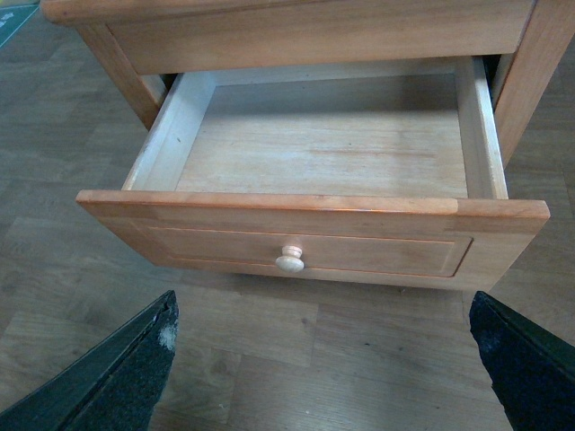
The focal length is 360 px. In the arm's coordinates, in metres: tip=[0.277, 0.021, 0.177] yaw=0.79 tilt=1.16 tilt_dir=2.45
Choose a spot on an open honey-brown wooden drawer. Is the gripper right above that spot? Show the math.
Open honey-brown wooden drawer: at (314, 205)
Spot straight below the gripper: below the image
Gap right in the image ≈ -0.011 m
Gap up in the image ≈ 0.122 m
Image right, in the arm's axes = (cos(yaw), sin(yaw)) = (cos(0.79), sin(0.79)) = (0.704, 0.710)
Image up, in the arm's axes = (-sin(yaw), cos(yaw)) = (-0.710, 0.704)
Move = gap right × image right + gap up × image up = -0.011 × (0.704, 0.710) + 0.122 × (-0.710, 0.704) = (-0.094, 0.078) m
New position = tip + move = (0.277, 0.021) + (-0.094, 0.078) = (0.183, 0.099) m
Length of the move = √((-0.094)² + 0.078²) = 0.122 m
Lined up (within 0.02 m)? 0.122 ≥ 0.02, so no
